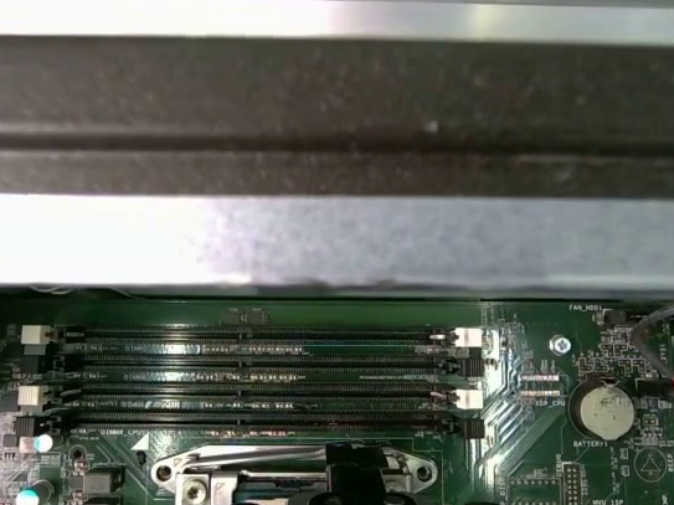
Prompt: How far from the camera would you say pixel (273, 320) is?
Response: 181 mm

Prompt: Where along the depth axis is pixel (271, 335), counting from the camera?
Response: 179 mm

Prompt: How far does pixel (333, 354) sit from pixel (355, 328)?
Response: 13 mm

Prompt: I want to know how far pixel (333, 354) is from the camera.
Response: 179 mm

